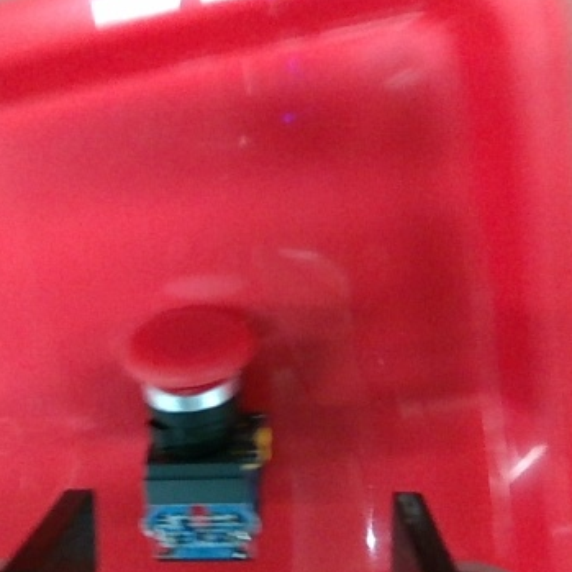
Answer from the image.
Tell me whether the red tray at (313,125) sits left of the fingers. No.
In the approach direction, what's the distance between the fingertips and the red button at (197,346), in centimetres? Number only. 4.2
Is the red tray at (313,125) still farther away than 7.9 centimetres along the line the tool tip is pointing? No.
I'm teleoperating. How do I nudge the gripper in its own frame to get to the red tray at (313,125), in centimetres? right: 1.9, up: 10.5, forward: 3.5
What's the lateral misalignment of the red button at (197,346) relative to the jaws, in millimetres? left: 17
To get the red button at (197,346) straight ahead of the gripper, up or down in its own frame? up
